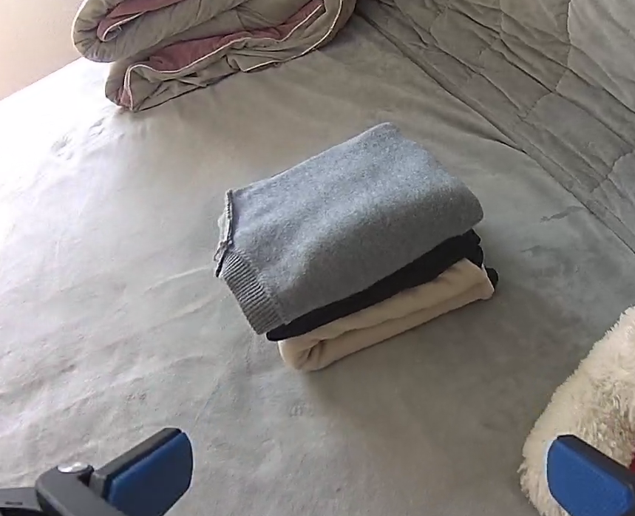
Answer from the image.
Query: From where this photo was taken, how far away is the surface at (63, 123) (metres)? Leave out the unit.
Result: 1.001
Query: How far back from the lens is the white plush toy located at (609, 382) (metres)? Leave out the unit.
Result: 0.315
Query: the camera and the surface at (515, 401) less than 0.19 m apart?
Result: No.
